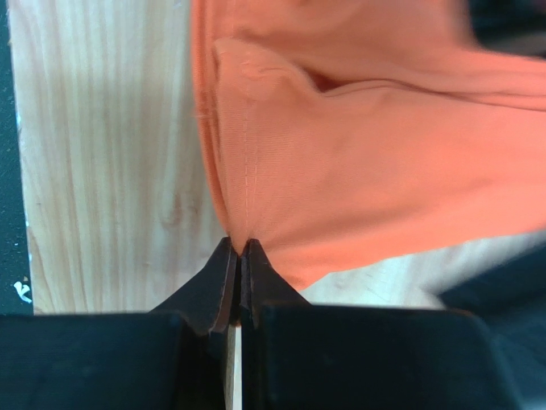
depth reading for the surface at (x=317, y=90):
15.5 cm
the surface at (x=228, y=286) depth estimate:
9.5 cm
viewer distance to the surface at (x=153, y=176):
14.6 cm
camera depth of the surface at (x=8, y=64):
12.1 cm
